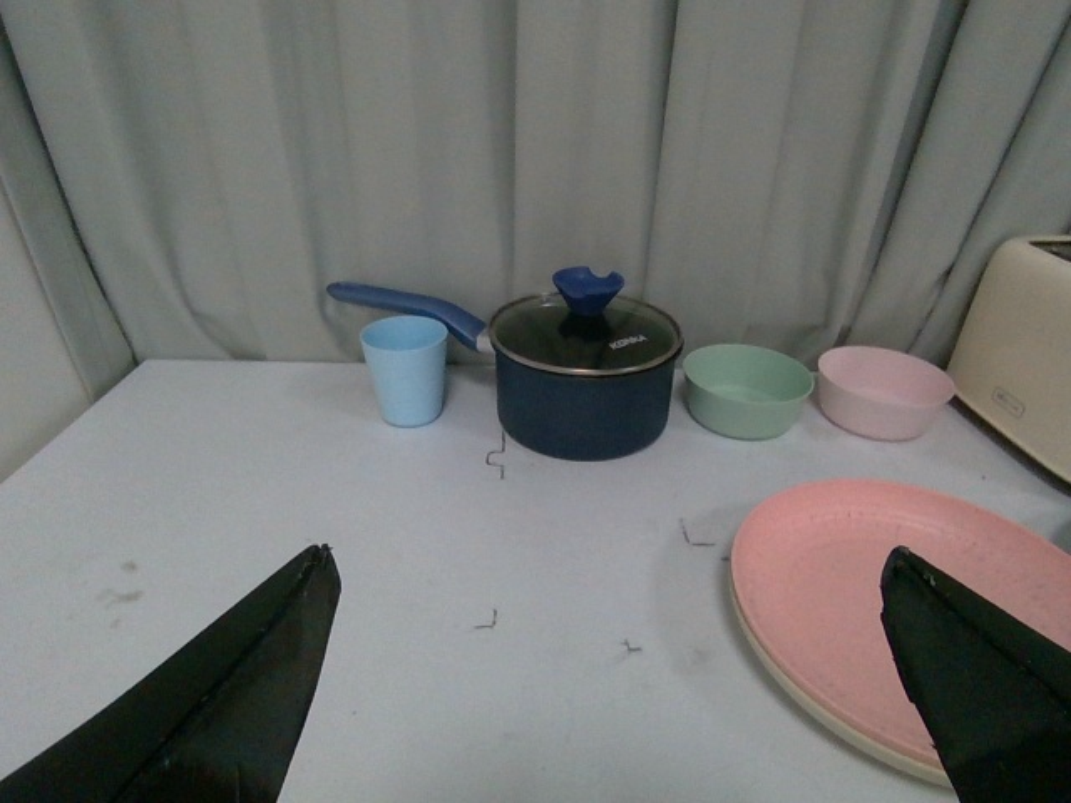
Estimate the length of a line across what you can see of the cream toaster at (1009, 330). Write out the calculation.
True span ≈ 18.0 cm
Edges: (1009, 241), (1009, 440)
Apparent span = 440 - 241 = 199 px
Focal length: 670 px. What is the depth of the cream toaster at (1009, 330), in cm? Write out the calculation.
Depth = focal length · true span / apparent span = 670 · 18.0 / 199 = 60.6 cm
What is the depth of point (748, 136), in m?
0.56
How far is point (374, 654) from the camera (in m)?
0.40
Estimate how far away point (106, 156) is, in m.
0.57
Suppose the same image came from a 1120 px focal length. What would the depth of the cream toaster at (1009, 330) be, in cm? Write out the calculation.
Depth = focal length · true span / apparent span = 1120 · 18.0 / 199 = 101.3 cm
